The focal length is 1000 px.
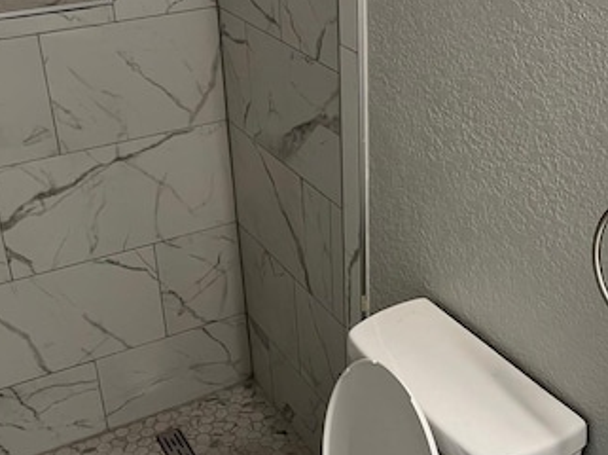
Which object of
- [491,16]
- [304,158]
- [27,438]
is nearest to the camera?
[491,16]

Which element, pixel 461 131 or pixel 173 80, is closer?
pixel 461 131

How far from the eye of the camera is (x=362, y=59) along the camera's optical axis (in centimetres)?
164

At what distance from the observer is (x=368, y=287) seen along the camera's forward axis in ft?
6.15

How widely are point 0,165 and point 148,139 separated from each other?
0.33m

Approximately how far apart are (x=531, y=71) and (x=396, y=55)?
0.35 m

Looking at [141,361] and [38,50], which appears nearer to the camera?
[38,50]

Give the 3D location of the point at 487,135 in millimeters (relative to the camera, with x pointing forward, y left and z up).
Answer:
(1360, -254, 127)

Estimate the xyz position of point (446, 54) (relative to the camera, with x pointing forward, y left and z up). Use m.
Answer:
(1.41, -0.20, 0.25)

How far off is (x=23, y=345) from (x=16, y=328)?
5 centimetres

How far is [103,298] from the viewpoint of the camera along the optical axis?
2461 millimetres

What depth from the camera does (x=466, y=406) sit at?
4.44ft

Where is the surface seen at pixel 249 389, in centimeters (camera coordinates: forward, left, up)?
(275, 15, -44)

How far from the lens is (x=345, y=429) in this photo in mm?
1613

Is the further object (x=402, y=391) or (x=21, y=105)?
(x=21, y=105)

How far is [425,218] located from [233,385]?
51.1 inches

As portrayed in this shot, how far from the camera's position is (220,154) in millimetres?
2429

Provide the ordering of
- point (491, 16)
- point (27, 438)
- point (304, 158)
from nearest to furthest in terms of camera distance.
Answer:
1. point (491, 16)
2. point (304, 158)
3. point (27, 438)

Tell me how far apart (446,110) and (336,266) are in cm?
62

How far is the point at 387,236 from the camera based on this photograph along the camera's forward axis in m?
1.74

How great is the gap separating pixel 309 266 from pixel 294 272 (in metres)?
0.10

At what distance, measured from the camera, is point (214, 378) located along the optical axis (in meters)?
2.71

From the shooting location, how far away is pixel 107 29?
2177mm
